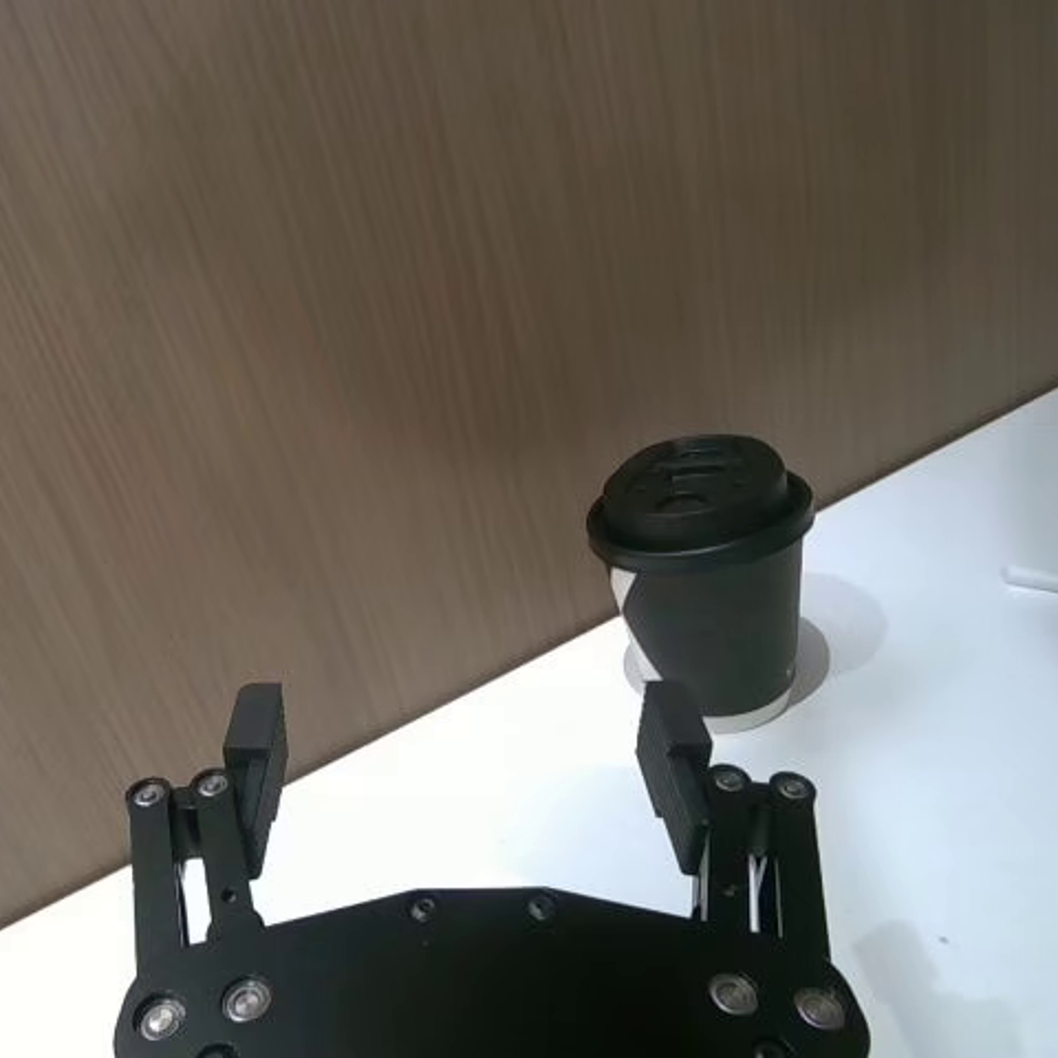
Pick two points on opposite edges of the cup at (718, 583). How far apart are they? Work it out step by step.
Actual span ≈ 7.5 cm
Opposite edges: (610, 571), (798, 592)
Apparent span = √((798 - 610)² + (592 - 571)²) = 189 px
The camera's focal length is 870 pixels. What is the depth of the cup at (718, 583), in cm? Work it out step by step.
Depth = focal length × actual span / apparent span = 870 × 7.5 / 189 = 34.5 cm
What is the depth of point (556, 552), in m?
0.450
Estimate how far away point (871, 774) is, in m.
0.330
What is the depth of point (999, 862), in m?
0.284
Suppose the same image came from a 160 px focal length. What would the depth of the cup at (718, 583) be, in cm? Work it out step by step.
Depth = focal length × actual span / apparent span = 160 × 7.5 / 189 = 6.3 cm
